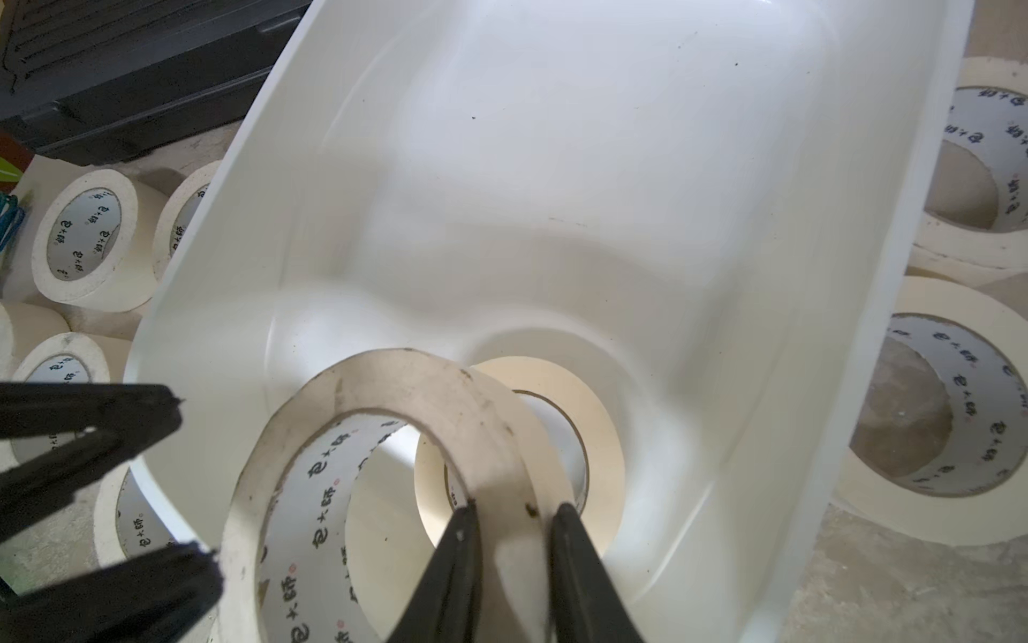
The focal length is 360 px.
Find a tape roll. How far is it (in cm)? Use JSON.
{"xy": [94, 237], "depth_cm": 34.2}
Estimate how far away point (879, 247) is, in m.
0.139
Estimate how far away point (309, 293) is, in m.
0.279
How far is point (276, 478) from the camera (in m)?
0.120
